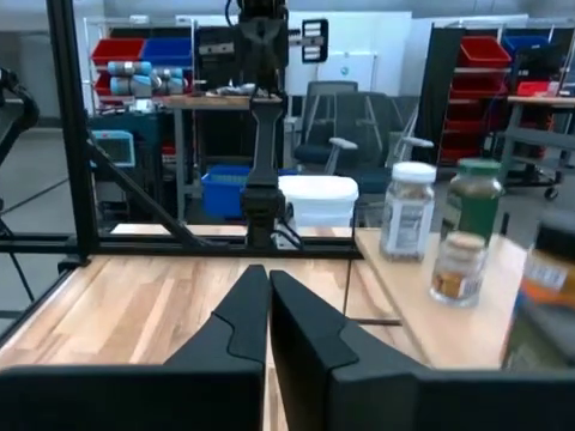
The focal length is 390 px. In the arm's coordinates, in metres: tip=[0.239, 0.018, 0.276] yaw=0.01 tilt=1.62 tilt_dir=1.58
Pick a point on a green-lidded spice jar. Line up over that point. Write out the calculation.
Green-lidded spice jar: at (476, 190)
Going straight down, the gripper lands: below the picture
Offset right in the picture ≈ 0.269 m
Offset up in the picture ≈ 0.336 m
Picture right, in the arm's axes = (cos(yaw), sin(yaw)) = (cos(0.01), sin(0.01)) = (1.000, 0.010)
Picture up, in the arm's axes = (-sin(yaw), cos(yaw)) = (-0.010, 1.000)
Move = offset right · picture right + offset up · picture up = 0.269 · (1.000, 0.010) + 0.336 · (-0.010, 1.000) = (0.266, 0.339) m
Target = tip + move = (0.239, 0.018) + (0.266, 0.339) = (0.505, 0.357) m
Length of the move = √(0.266² + 0.339²) = 0.431 m
Already lined up (within 0.02 m)? 0.431 ≥ 0.02, so no
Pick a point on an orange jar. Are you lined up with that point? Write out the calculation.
Orange jar: at (569, 262)
Going straight down, the gripper lands: below the picture
Offset right in the picture ≈ 0.193 m
Offset up in the picture ≈ 0.117 m
Picture right, in the arm's axes = (cos(yaw), sin(yaw)) = (cos(0.01), sin(0.01)) = (1.000, 0.010)
Picture up, in the arm's axes = (-sin(yaw), cos(yaw)) = (-0.010, 1.000)
Move = offset right · picture right + offset up · picture up = 0.193 · (1.000, 0.010) + 0.117 · (-0.010, 1.000) = (0.192, 0.119) m
Target = tip + move = (0.239, 0.018) + (0.192, 0.119) = (0.431, 0.137) m
Length of the move = √(0.192² + 0.119²) = 0.226 m
Lined up (within 0.02 m)? 0.226 ≥ 0.02, so no
